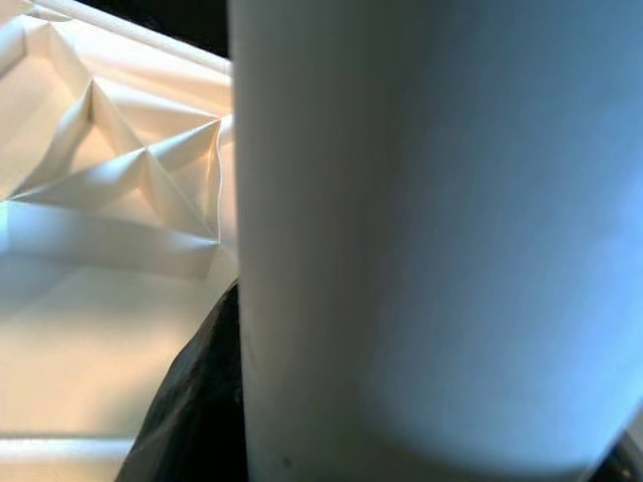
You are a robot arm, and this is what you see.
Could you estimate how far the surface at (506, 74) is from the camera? 1.7 inches.
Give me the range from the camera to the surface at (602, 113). 1.8 inches.
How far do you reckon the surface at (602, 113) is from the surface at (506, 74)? 0.5 inches.
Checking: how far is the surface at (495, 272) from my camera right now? 2.0 inches.
